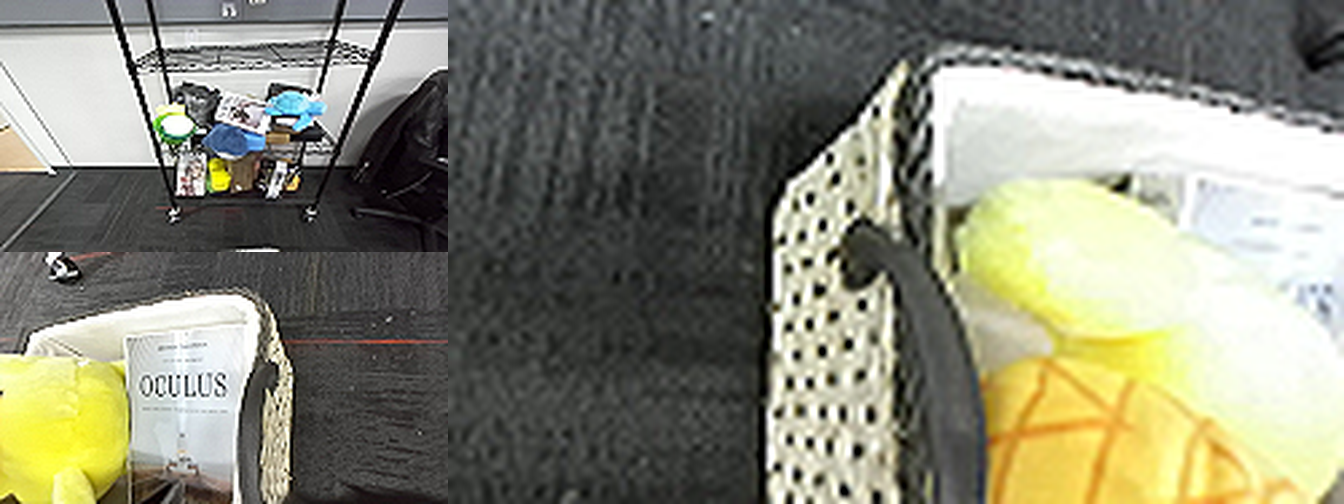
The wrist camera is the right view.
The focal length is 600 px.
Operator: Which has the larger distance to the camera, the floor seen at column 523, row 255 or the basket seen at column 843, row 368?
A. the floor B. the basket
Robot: A.
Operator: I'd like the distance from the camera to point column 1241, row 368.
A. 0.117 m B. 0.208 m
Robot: B.
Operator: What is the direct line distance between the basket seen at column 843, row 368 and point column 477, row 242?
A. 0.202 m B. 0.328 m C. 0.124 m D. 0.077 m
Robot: A.
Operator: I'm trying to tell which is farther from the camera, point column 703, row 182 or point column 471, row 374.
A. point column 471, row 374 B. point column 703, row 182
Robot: B.
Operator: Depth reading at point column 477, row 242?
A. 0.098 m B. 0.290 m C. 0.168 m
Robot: B.
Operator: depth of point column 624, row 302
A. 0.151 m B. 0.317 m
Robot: B.
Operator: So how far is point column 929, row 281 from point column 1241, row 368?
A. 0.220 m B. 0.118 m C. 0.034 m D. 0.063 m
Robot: B.
